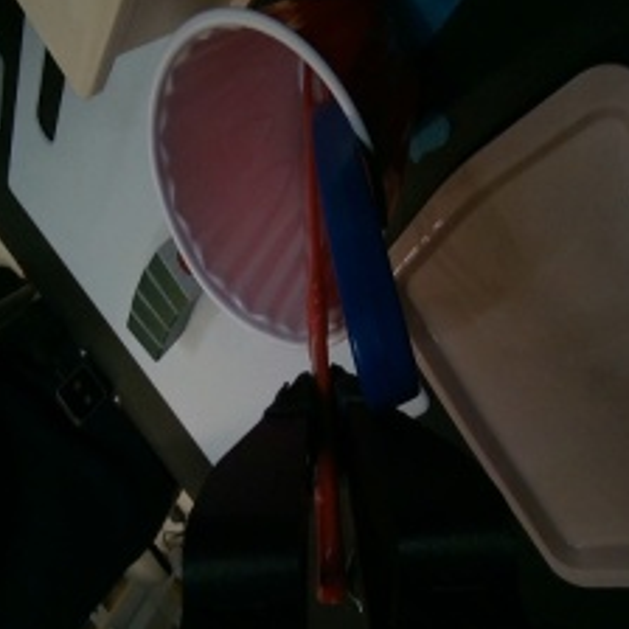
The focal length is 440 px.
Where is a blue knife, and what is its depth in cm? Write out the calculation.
Pixel: (358, 279)
Endpoints: (333, 261), (385, 249)
Apparent size = √((385 - 333)² + (261 - 249)²) = 53 px
True size ≈ 1.3 cm
Depth = focal length × true size / apparent size = 440 × 1.3 / 53 = 10.8 cm
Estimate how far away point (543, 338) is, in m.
0.24
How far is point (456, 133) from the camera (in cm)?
22.1
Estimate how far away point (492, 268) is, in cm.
24.0
